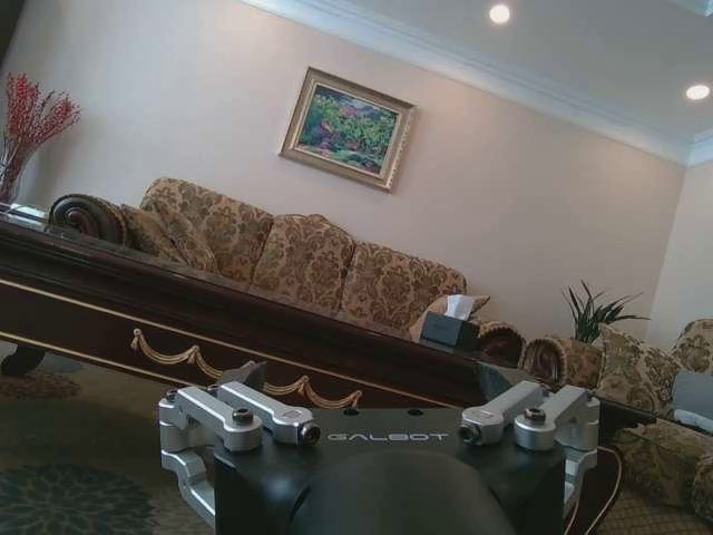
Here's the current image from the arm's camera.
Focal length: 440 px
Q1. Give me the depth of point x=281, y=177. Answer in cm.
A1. Along the camera's viewing axis, point x=281, y=177 is 297.5cm out.

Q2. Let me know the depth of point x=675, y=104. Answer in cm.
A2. From where the picture was taken, point x=675, y=104 is about 305.9cm away.

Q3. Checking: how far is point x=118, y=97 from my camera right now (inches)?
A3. Measured from the camera, point x=118, y=97 is 112.0in away.

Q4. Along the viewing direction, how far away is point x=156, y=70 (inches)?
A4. The camera is separated from point x=156, y=70 by 113.5in.

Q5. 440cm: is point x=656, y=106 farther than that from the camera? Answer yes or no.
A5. No

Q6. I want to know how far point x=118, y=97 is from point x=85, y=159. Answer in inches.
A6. The Euclidean distance from point x=118, y=97 to point x=85, y=159 measures 18.3in.

